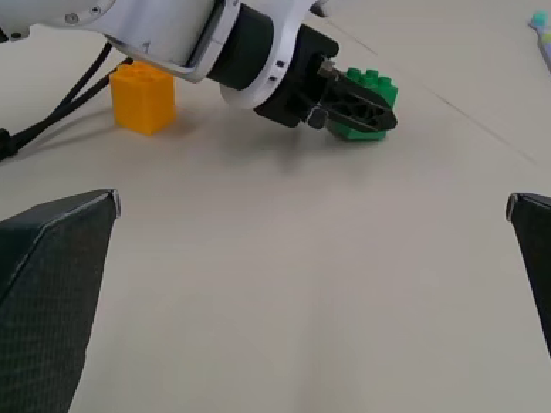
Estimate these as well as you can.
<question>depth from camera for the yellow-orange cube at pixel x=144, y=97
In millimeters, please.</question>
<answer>roughly 353 mm</answer>
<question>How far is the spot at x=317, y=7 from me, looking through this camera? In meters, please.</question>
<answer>roughly 0.320 m</answer>
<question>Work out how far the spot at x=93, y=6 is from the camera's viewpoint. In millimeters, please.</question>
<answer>roughly 262 mm</answer>
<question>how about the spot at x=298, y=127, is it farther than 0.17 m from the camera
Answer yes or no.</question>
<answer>yes</answer>
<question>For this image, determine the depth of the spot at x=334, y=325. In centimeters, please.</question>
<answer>roughly 24.0 cm</answer>
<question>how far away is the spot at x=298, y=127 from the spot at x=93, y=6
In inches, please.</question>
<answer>roughly 6.5 in</answer>
